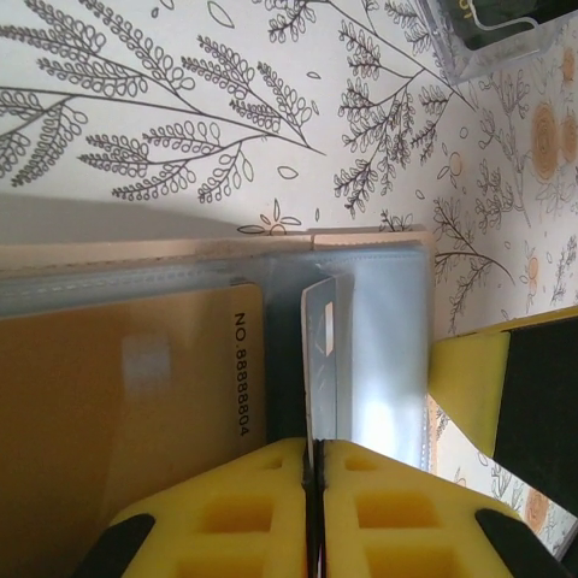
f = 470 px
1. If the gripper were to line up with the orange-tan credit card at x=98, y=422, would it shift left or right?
left
